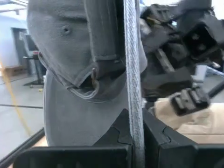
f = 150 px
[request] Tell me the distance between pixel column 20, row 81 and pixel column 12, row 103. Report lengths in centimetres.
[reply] 219.8cm
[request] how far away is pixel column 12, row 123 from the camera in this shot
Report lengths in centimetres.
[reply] 252.0cm
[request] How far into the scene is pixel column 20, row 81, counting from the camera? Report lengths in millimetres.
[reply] 5274mm
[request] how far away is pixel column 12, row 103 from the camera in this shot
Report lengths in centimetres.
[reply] 336.2cm
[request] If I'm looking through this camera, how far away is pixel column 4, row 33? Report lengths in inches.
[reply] 195.7in
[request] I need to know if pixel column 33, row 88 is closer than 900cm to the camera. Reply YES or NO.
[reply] YES
